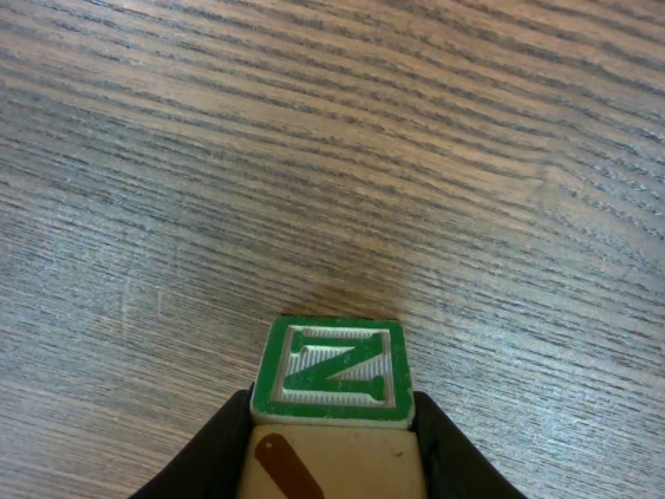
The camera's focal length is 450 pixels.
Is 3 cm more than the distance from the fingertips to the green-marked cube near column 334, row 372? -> yes
